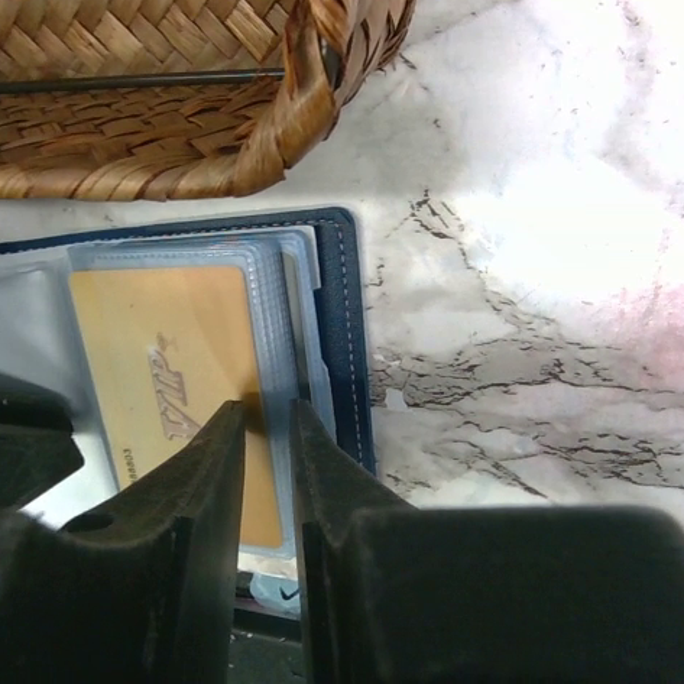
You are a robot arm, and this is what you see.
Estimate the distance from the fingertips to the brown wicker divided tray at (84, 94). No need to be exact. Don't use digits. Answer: Ninety-four millimetres.
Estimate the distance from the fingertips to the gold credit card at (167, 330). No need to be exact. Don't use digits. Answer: Thirty-five millimetres.
